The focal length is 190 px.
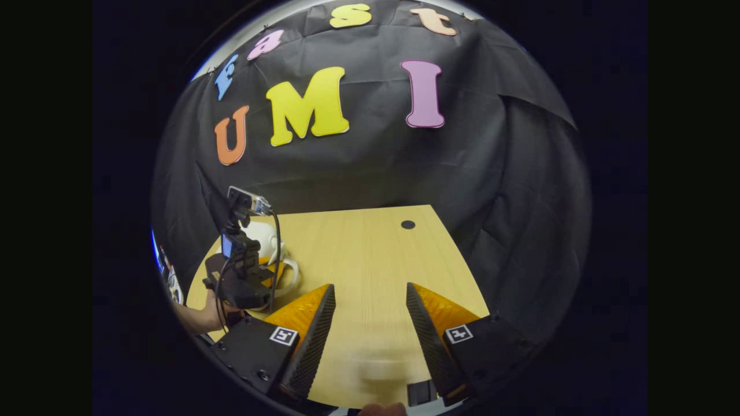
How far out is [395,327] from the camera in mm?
384

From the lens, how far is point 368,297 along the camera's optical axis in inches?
18.48

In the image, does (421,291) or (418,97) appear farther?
(418,97)

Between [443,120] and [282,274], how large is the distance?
2.854 ft

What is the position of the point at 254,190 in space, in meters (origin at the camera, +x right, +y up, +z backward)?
(-0.543, 0.193, -0.794)

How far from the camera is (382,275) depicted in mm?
537

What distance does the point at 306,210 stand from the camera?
86.7cm

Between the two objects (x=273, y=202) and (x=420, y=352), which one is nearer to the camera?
(x=420, y=352)

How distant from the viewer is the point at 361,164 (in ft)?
2.405

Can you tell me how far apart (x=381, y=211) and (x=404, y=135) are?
15.24 inches

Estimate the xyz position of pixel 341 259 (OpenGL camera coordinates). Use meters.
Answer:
(-0.078, -0.123, -0.596)

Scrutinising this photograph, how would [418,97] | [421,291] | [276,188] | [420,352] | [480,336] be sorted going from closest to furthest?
[480,336], [421,291], [420,352], [418,97], [276,188]

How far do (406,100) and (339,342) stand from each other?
885mm

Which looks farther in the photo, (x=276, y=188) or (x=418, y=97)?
(x=276, y=188)

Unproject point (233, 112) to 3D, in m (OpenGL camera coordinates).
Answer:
(-0.604, 0.582, -0.548)

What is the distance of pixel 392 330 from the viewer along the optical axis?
1.239ft

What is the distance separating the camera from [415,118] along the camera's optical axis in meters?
0.605

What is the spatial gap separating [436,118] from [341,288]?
30.14 inches

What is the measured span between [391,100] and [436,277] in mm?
708

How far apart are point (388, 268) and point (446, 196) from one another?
0.525 metres

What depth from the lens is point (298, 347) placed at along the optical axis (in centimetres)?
6.6

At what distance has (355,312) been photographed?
1.398ft

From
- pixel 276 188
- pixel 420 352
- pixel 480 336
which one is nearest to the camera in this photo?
pixel 480 336
